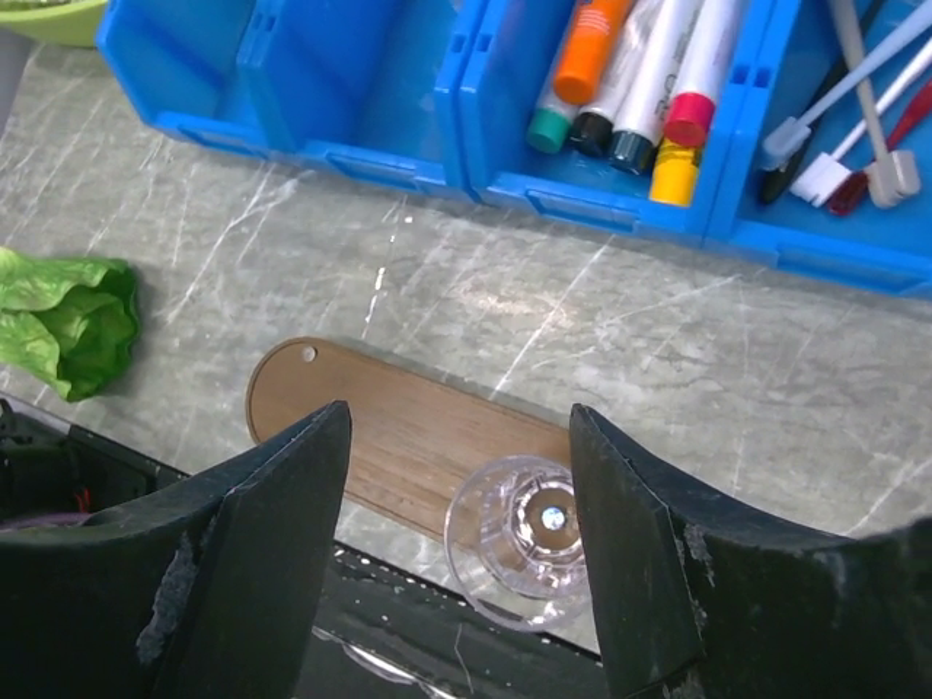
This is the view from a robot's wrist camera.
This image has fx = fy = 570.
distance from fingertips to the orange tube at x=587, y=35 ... 32.2 cm.
